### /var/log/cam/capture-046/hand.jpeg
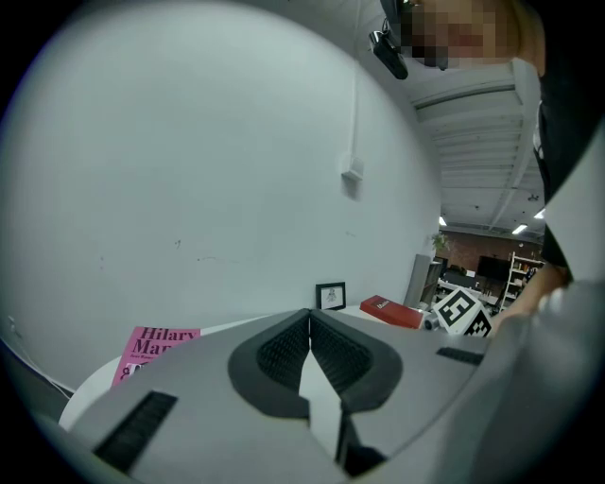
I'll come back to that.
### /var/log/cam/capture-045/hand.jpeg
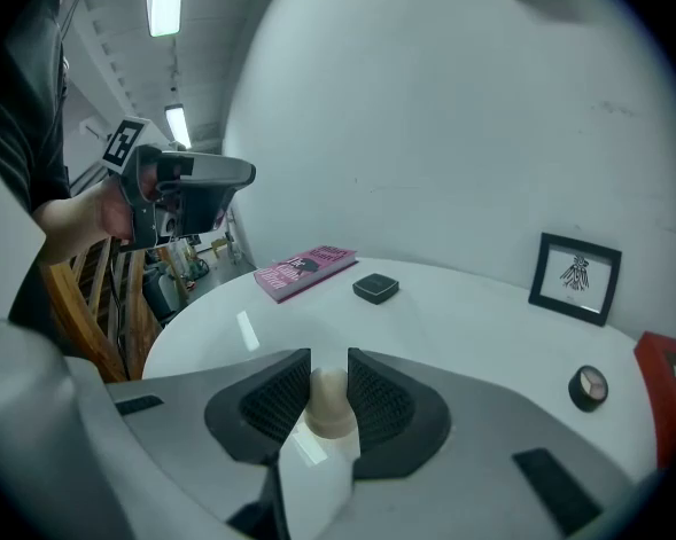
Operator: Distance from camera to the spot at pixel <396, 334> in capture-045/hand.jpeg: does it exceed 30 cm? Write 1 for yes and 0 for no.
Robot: 0
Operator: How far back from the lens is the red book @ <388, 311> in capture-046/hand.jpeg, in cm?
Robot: ~50.5 cm
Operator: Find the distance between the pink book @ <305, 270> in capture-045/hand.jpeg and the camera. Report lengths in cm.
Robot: ~40.0 cm
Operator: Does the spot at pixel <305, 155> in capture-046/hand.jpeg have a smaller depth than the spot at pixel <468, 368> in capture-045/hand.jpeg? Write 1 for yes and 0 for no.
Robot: 0
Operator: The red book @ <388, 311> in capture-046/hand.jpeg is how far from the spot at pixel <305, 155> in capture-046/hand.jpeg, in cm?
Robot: ~67.6 cm
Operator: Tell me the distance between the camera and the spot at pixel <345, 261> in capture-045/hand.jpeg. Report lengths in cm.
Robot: ~44.2 cm
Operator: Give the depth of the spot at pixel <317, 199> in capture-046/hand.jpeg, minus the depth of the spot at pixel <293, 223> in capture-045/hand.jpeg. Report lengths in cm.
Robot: -44.7 cm
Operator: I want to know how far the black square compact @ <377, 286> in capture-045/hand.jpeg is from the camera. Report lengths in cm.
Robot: ~30.7 cm
